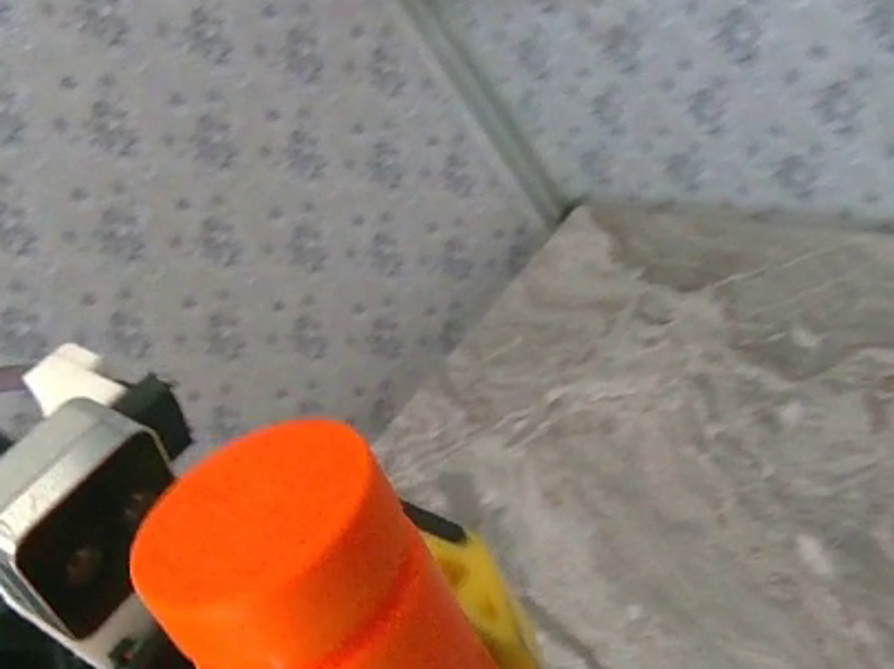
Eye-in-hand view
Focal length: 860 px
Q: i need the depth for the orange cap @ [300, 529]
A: 149 mm
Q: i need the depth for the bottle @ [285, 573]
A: 142 mm
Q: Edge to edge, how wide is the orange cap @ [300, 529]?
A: 46 mm
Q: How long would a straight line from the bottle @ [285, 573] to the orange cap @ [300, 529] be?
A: 10 mm
